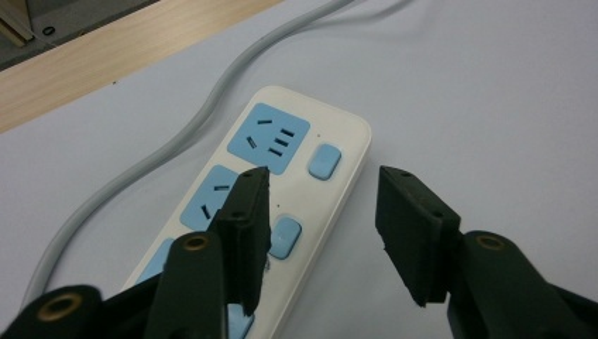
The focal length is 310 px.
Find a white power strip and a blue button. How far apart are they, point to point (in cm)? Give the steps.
White power strip: pixel (294, 136), depth ≈ 16.0 cm
Blue button: pixel (325, 160), depth ≈ 15.3 cm
Difference across the image ≈ 2.0 cm
Depth difference = 16.0 − 15.3 = 0.7 cm
Total distance = √(difference across the image² + depth difference²) = √(2.0² + 0.7²) = 2.1 cm
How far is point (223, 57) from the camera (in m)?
0.23
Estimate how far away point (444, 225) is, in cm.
6.9
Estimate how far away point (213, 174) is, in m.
0.15
